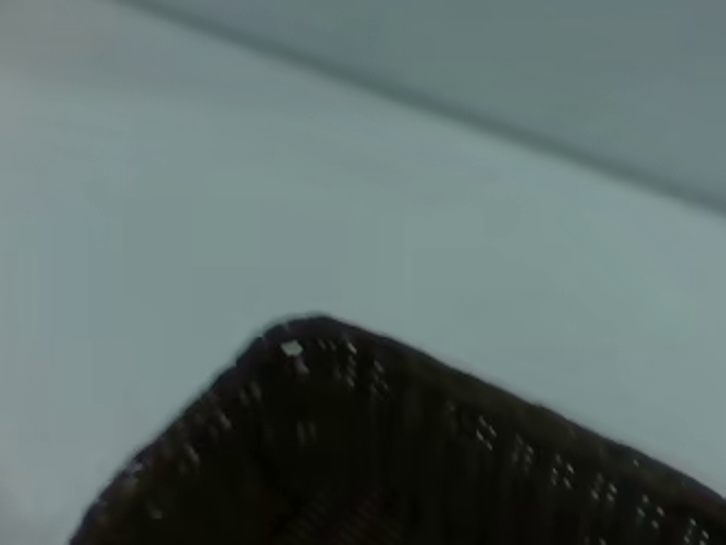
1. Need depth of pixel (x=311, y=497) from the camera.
Approximately 748mm.
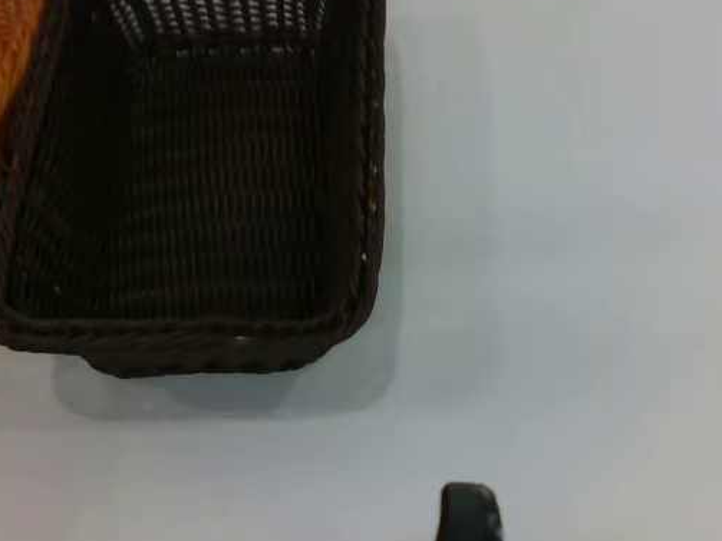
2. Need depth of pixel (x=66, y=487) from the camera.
Approximately 488mm.
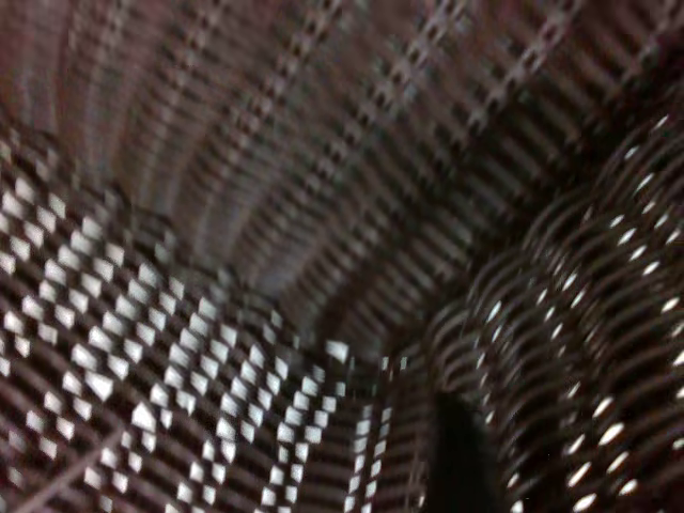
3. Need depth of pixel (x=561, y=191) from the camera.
Approximately 178mm.
